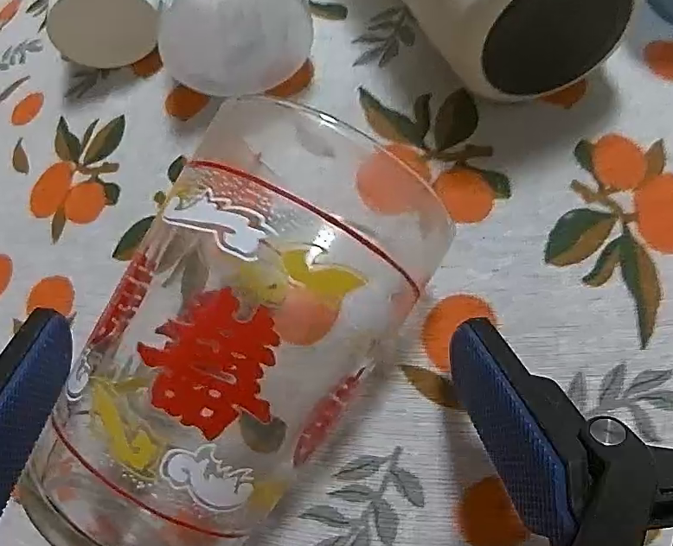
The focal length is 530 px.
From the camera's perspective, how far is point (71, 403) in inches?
3.90

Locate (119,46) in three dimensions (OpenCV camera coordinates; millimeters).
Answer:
(-93, -97, 201)

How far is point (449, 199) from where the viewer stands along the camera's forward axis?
158mm

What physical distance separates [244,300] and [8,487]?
2.22 inches

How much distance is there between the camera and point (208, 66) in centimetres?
17.1

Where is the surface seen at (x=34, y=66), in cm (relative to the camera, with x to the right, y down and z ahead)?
(-16.1, -10.6, 23.5)

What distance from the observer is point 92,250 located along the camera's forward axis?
0.582ft

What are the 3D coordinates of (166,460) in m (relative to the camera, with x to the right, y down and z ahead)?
(-0.031, 0.037, 0.094)

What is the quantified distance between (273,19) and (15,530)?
19.3 cm

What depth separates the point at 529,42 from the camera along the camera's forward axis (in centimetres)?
13.3

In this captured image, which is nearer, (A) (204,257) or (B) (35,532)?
(A) (204,257)

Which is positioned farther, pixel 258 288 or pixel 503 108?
pixel 503 108

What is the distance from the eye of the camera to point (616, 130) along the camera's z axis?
15.4cm

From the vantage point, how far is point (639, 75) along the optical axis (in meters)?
0.159

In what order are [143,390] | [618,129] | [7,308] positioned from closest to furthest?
[143,390], [618,129], [7,308]

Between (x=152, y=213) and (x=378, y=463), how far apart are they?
113mm

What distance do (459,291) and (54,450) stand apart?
0.109 metres

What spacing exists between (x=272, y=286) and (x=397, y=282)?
2.7cm

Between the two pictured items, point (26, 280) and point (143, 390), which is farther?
point (26, 280)

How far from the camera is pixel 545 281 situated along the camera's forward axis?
0.466 ft

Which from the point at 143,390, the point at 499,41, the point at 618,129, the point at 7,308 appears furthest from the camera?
the point at 7,308

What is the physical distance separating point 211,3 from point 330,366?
11.8 centimetres

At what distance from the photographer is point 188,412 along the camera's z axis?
3.72 inches
